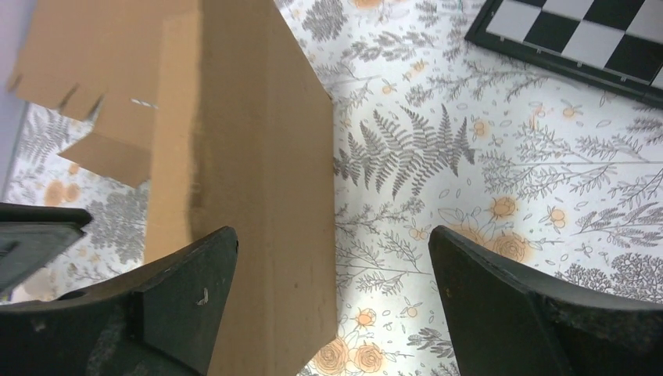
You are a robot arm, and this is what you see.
The correct sideways move for the gripper to line up with the box at (228, 137) is to the left.
The side of the image the chessboard at (593, 39) must move toward to reach the box at (228, 137) is the left.
The vertical direction in the picture that takes the chessboard at (593, 39) to the box at (228, 137) is down.
The depth of the chessboard at (593, 39) relative to the box at (228, 137), from the camera's perspective: farther.
